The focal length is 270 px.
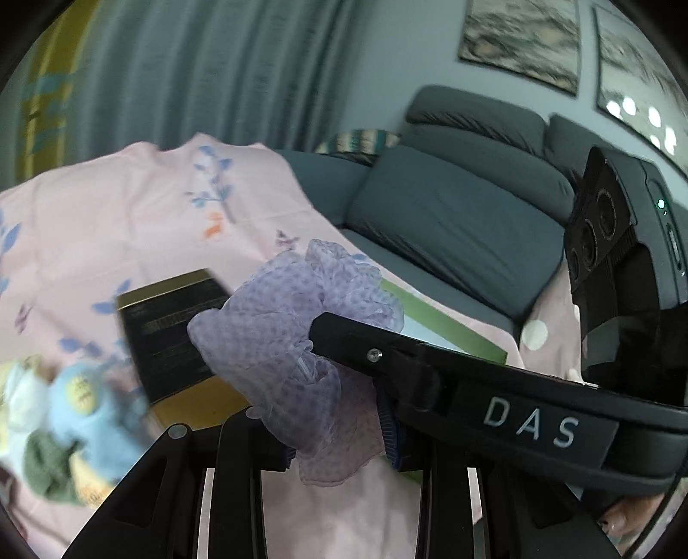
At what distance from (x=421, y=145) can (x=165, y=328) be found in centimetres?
96.6

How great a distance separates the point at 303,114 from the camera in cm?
107.0

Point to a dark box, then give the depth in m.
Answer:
(172, 336), 0.178 m

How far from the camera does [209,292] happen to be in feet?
0.78

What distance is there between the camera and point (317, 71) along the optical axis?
3.114ft

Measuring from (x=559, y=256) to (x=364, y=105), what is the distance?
1195 millimetres

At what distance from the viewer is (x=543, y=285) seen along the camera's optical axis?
0.54 metres

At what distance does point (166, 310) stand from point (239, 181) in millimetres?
449

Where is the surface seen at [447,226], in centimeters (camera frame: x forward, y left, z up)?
(66.9, -29.1, 18.5)

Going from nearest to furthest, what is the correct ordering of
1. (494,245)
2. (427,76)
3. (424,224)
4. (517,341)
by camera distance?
(517,341) → (494,245) → (424,224) → (427,76)

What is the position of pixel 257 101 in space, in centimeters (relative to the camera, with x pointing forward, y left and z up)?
(87.0, 35.8, 82.4)

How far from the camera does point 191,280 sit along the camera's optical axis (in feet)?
0.81

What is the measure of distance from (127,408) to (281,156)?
77.8 cm

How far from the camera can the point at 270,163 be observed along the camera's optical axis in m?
0.63

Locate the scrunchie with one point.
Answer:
(297,336)

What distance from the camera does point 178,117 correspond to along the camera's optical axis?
2.237ft

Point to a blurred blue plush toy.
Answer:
(90, 413)

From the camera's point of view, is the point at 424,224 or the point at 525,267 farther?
the point at 424,224

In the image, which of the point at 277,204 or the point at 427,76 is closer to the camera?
the point at 277,204

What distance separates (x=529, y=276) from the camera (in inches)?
21.91
